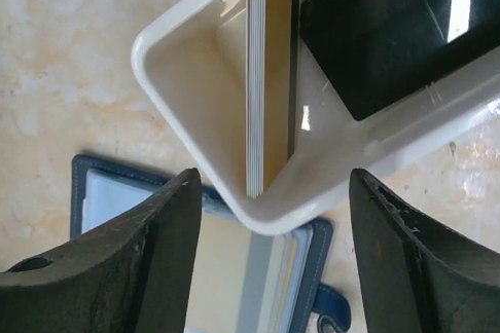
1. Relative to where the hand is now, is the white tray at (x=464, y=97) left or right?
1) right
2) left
1)
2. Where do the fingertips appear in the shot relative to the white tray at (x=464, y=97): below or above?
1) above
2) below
2)
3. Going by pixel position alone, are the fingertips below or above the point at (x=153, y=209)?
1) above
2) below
1)
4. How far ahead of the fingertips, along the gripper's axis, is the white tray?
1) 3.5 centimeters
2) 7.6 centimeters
1)
